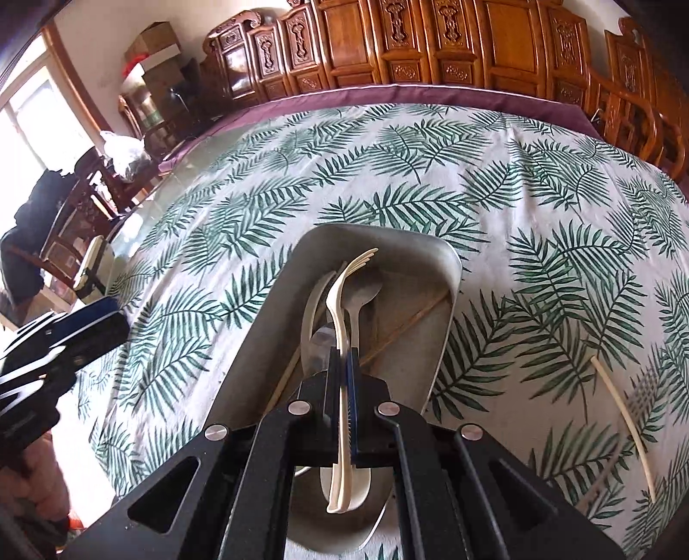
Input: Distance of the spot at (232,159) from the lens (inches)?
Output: 19.0 inches
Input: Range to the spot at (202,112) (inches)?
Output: 47.7 inches
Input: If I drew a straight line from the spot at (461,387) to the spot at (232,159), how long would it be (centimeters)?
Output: 56.9 centimeters
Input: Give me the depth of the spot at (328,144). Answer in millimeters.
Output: 390 millimeters
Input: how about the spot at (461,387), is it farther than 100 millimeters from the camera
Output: yes
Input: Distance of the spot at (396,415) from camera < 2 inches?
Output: no
